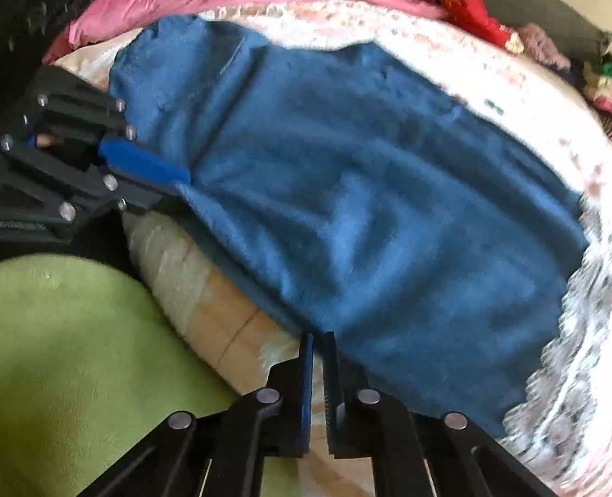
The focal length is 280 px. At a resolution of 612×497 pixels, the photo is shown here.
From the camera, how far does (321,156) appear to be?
0.500 ft

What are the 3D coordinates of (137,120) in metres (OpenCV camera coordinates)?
(-0.130, -0.102, 0.174)

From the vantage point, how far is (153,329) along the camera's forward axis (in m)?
0.17

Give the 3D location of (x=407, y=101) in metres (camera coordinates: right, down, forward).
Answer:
(0.072, -0.109, 0.176)

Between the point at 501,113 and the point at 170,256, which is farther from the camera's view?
the point at 501,113

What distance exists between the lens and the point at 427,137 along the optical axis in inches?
6.25

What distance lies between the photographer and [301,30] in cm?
30.4

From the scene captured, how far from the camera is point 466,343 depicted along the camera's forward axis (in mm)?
106

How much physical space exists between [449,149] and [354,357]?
5.55 inches

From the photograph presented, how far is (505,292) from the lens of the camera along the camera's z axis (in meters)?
0.11

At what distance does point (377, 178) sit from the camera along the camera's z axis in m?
0.14

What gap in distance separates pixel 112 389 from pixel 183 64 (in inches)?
10.18

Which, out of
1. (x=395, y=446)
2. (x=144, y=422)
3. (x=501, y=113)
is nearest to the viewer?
(x=395, y=446)

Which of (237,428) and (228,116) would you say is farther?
(228,116)

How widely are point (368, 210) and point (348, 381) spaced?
0.273 feet

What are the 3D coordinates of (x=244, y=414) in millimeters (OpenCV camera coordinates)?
(-17, 43, 63)

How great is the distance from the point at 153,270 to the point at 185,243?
1.83 inches

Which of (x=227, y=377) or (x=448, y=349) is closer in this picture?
(x=448, y=349)

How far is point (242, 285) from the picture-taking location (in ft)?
0.46

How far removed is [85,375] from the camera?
0.320ft

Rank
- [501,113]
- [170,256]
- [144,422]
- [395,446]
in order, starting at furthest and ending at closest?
[501,113]
[170,256]
[144,422]
[395,446]

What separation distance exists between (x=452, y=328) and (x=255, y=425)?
9.4 cm

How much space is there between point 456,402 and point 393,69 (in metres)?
0.25
